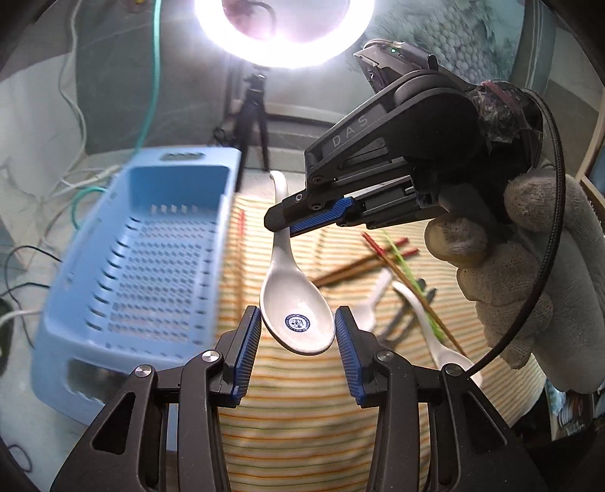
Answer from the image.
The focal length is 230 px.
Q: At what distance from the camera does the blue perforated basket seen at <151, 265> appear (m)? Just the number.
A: 0.252
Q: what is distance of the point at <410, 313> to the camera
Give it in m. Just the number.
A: 0.246
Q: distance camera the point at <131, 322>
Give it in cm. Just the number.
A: 19.8
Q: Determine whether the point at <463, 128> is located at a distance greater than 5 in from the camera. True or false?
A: False
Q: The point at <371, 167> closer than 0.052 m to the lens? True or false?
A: False
